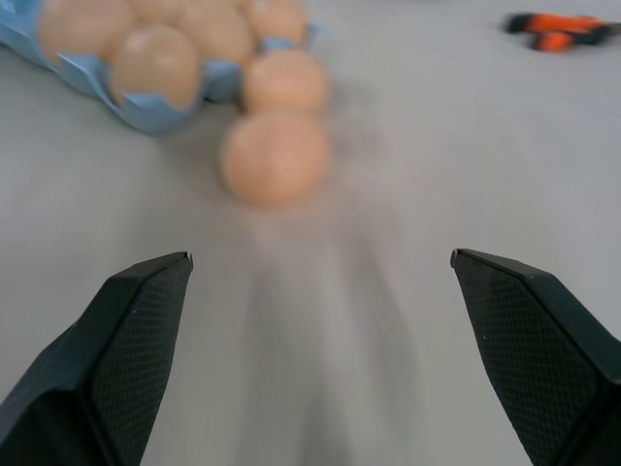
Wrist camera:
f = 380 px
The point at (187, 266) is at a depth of 4.0 inches.
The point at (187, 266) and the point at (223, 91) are 5.3 inches apart.
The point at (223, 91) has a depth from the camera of 8.0 inches.
